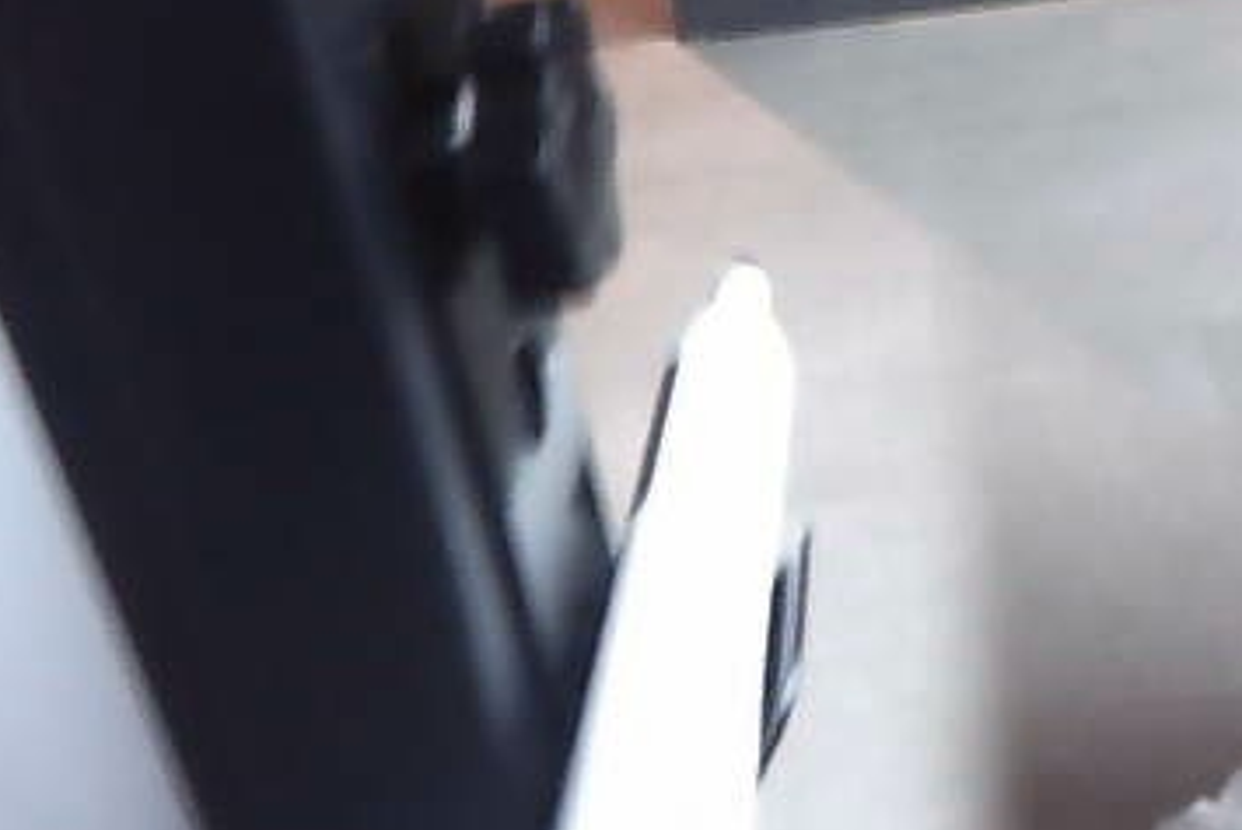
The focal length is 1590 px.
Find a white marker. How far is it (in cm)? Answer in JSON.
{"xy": [669, 754], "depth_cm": 12.4}
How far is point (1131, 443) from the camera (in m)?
1.610
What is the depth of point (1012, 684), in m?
1.346
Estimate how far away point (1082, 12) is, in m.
2.708
